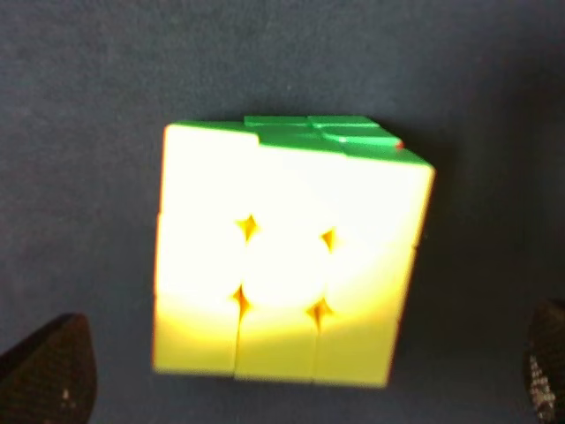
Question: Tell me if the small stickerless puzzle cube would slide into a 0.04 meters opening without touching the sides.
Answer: no

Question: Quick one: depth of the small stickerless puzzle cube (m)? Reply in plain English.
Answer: 0.117 meters.

